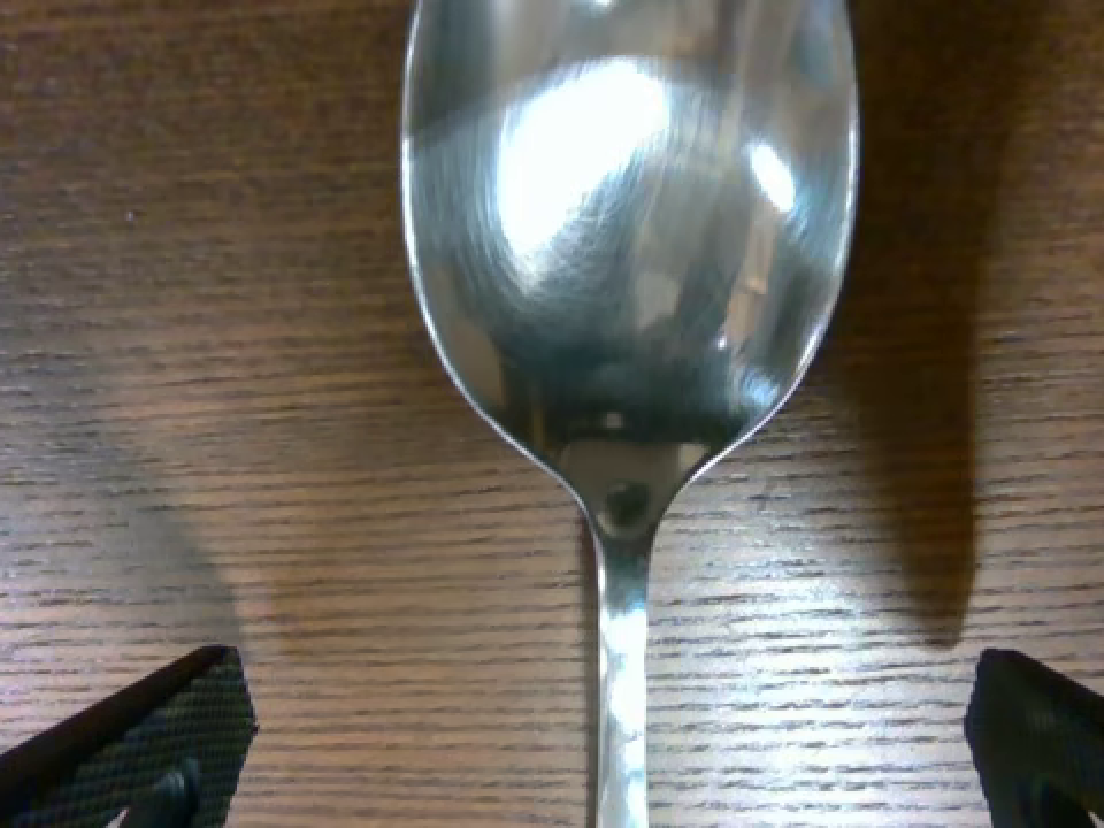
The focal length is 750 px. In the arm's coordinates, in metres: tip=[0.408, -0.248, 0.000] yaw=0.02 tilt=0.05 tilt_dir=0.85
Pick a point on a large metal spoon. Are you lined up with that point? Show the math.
Large metal spoon: at (619, 256)
Going straight down, the gripper lands at: (598, 658)
Gap right in the image ~ 0.002 m
Gap up in the image ~ 0.055 m
Image right, in the arm's axes = (cos(yaw), sin(yaw)) = (cos(0.02), sin(0.02)) = (1.000, 0.020)
Image up, in the arm's axes = (-sin(yaw), cos(yaw)) = (-0.020, 1.000)
Move = gap right * image right + gap up * image up = 0.002 * (1.000, 0.020) + 0.055 * (-0.020, 1.000) = (0.001, 0.055) m
Goal = tip + move = (0.408, -0.248) + (0.001, 0.055) = (0.409, -0.193) m
Length of the move = sqrt(0.001**2 + 0.055**2) = 0.055 m
Lined up (within 0.02 m)? 0.055 >= 0.02, so no
